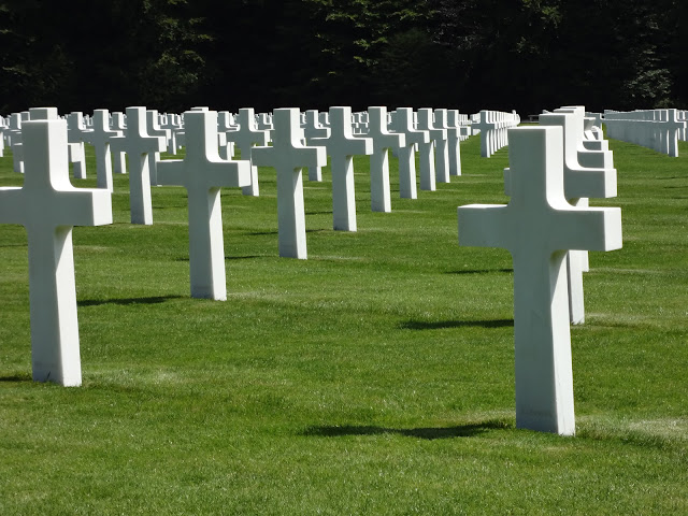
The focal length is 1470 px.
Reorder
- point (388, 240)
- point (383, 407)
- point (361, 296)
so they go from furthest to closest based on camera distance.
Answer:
point (388, 240) > point (361, 296) > point (383, 407)

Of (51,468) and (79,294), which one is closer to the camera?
(51,468)

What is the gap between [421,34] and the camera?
76.4 metres

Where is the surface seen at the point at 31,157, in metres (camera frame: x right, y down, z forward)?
(-1.80, -0.58, 8.48)

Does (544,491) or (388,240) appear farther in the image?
(388,240)

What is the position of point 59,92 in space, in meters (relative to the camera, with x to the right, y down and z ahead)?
(-13.58, -7.88, 70.19)

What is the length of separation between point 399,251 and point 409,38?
200 feet

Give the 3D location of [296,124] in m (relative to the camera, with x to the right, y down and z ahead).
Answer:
(-0.50, -1.41, 15.48)

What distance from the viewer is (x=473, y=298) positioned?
1206cm

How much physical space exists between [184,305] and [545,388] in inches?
207

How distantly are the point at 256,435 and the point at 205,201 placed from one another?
16.5 ft

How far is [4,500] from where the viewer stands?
242 inches

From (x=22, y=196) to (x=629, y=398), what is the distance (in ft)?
11.9

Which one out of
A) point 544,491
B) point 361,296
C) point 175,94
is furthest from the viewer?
point 175,94

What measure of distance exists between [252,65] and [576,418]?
72946 millimetres

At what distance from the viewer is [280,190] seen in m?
15.1

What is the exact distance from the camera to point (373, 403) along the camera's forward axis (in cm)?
791

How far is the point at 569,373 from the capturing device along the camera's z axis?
23.0 feet

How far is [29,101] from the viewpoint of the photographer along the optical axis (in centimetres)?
6888

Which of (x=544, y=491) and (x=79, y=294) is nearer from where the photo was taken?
(x=544, y=491)

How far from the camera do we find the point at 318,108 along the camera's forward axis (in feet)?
252

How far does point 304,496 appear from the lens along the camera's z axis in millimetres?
6102

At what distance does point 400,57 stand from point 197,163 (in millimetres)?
64005
